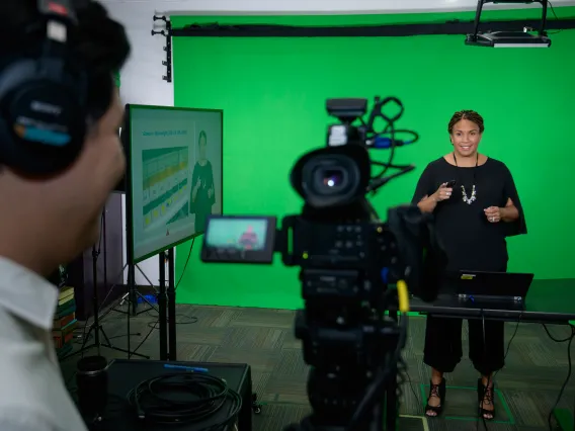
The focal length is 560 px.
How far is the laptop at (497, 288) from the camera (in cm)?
232.0
